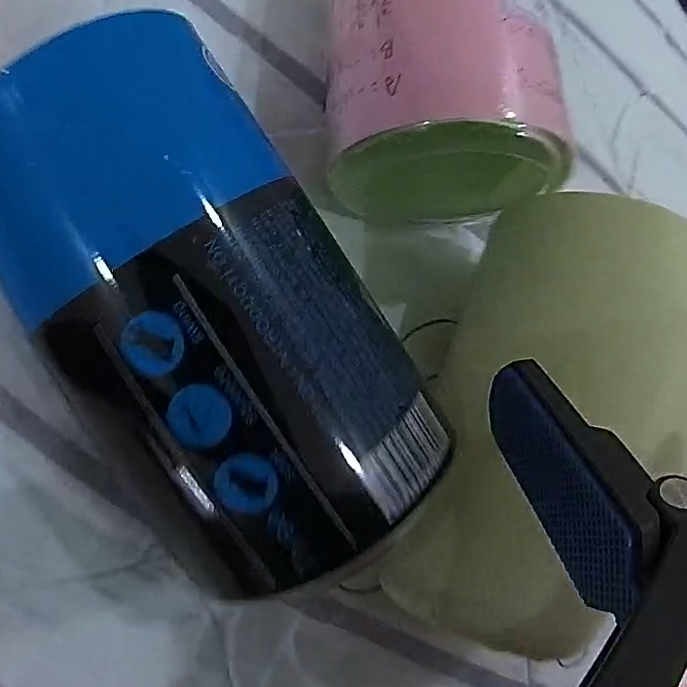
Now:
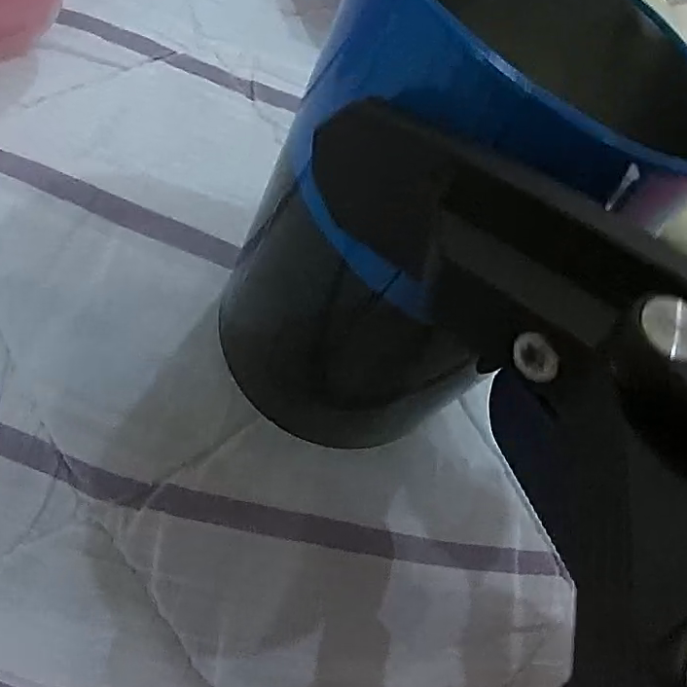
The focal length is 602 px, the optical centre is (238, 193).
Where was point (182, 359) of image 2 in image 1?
out of view
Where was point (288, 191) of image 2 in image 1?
moved
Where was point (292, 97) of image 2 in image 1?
hidden
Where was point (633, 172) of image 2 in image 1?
moved
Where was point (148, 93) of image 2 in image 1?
hidden
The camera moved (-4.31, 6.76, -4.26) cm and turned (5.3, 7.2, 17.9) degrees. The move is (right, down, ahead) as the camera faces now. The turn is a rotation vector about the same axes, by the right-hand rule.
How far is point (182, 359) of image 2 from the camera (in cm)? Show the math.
Match in image 1: out of view, so can't triangulate
Depth by eye ~ 14.3 cm
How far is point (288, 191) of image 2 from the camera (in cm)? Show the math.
Match in image 1: it moved, so can't triangulate
Depth by eye ~ 10.5 cm
